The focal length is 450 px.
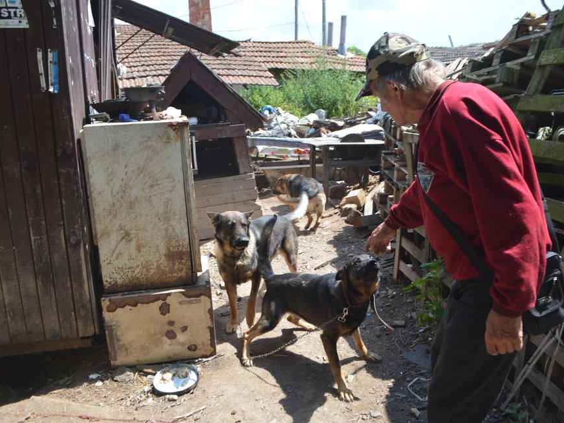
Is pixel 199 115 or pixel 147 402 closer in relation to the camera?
pixel 147 402

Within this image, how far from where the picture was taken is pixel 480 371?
78.0 inches

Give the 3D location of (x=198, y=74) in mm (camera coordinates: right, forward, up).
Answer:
(-1462, 7865, 2404)

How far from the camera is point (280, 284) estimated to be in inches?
174

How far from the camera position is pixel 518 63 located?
15.9 feet

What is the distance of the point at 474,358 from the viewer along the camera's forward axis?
197 centimetres

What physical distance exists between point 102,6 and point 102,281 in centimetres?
471

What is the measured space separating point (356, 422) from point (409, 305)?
6.39 feet

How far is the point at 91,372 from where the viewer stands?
4.11 meters

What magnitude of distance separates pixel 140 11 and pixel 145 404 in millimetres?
7686

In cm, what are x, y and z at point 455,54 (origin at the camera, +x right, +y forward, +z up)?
(786, 2018, 712)

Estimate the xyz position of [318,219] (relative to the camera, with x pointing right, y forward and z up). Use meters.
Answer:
(0.75, 9.01, -0.15)

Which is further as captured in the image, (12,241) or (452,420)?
(12,241)

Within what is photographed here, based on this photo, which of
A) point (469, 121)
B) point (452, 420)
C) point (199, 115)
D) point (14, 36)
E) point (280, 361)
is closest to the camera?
point (469, 121)

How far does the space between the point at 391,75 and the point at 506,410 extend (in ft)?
8.50

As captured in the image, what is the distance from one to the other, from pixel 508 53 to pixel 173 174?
4.54m

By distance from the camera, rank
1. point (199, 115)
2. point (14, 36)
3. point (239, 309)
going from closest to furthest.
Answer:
point (14, 36), point (239, 309), point (199, 115)

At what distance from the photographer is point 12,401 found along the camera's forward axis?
3.82 m

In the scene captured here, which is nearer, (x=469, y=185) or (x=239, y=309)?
(x=469, y=185)

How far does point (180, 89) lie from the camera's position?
7.81 meters

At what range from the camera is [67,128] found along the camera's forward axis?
3.63 meters

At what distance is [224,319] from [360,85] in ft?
50.5

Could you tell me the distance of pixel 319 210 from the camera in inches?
353
